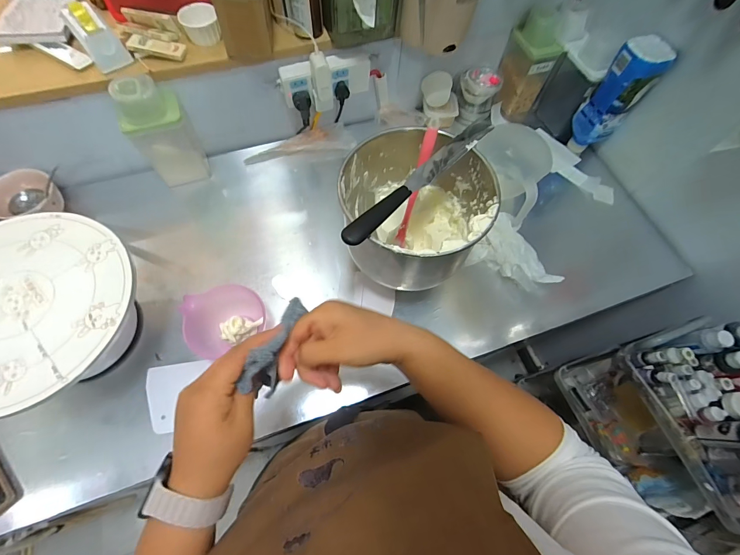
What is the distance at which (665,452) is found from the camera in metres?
0.713

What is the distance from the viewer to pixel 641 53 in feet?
2.123

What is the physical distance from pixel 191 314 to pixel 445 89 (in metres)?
0.714

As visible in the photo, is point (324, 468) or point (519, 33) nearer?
point (324, 468)

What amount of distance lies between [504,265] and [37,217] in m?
0.782

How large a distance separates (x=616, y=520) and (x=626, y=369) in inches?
21.34

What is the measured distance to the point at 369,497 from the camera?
0.781 feet

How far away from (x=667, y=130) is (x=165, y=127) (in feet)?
3.270

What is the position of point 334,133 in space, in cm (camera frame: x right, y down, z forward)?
(-8.3, -33.7, 80.8)

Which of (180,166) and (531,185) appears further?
(180,166)

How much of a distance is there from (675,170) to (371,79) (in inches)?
27.13

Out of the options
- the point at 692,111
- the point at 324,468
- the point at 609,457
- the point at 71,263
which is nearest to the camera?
the point at 324,468

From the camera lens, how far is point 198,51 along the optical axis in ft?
1.986

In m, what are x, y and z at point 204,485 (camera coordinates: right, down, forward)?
(-0.129, 0.162, 0.270)

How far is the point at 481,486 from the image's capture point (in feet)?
0.724

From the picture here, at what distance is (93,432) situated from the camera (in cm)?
53.4

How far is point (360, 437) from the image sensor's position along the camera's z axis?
0.325 meters

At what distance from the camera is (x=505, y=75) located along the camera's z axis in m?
0.858

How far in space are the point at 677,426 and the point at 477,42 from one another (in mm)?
878

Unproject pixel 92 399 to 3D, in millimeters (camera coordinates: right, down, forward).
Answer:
(-439, 193, 546)

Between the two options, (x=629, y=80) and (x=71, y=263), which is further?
(x=629, y=80)

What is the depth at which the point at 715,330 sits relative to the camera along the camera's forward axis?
0.614m

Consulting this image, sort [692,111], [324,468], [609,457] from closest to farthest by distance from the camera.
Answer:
1. [324,468]
2. [692,111]
3. [609,457]
